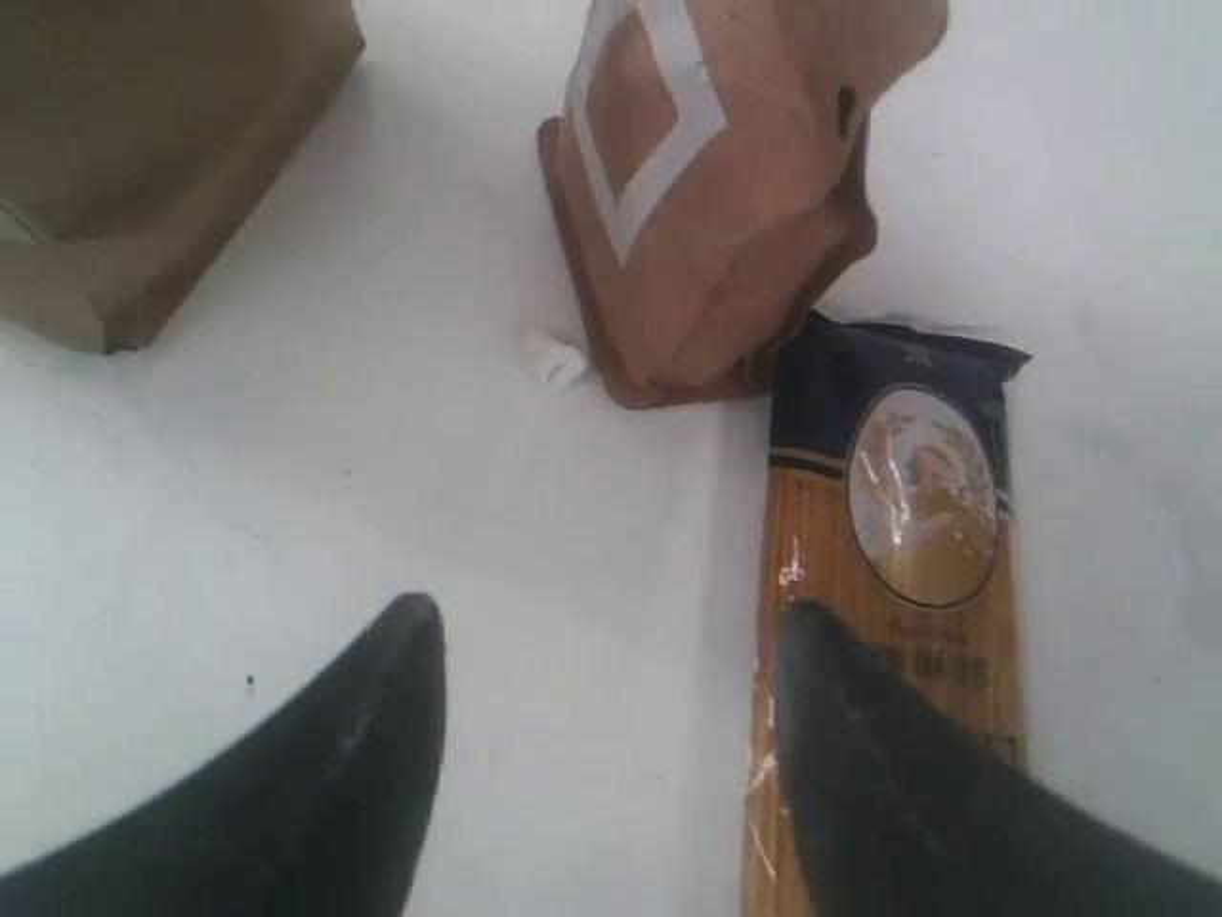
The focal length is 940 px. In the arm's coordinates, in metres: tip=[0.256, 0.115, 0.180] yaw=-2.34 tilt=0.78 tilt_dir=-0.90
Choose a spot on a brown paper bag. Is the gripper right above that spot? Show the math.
Brown paper bag: pixel (155, 113)
Where the gripper would land: (512, 758)
Offset right in the image ≈ -0.107 m
Offset up in the image ≈ 0.152 m
Image right, in the arm's axes = (cos(yaw), sin(yaw)) = (cos(-2.34), sin(-2.34)) = (-0.696, -0.718)
Image up, in the arm's axes = (-sin(yaw), cos(yaw)) = (0.718, -0.696)
Move = offset right × image right + offset up × image up = -0.107 × (-0.696, -0.718) + 0.152 × (0.718, -0.696) = (0.184, -0.029) m
New position = tip + move = (0.256, 0.115) + (0.184, -0.029) = (0.440, 0.086) m
Distance to move = √(0.184² + (-0.029)²) = 0.186 m
Lined up (within 0.02 m)? 0.186 ≥ 0.02, so no
